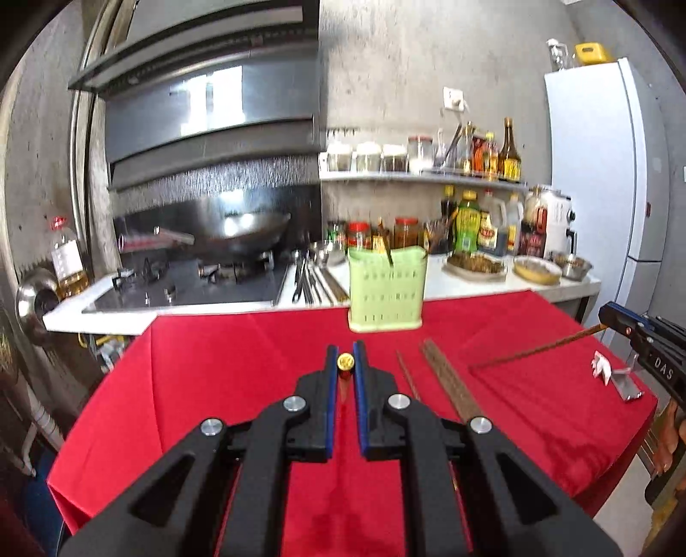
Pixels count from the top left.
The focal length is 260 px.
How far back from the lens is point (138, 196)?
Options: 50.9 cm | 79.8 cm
79.8 cm
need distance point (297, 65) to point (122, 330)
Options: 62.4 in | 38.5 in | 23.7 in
38.5 in
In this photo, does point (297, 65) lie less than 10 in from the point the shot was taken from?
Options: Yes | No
No
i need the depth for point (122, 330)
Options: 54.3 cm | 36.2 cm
54.3 cm
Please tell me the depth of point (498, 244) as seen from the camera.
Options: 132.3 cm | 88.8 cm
88.8 cm
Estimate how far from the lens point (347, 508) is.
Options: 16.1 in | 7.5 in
7.5 in
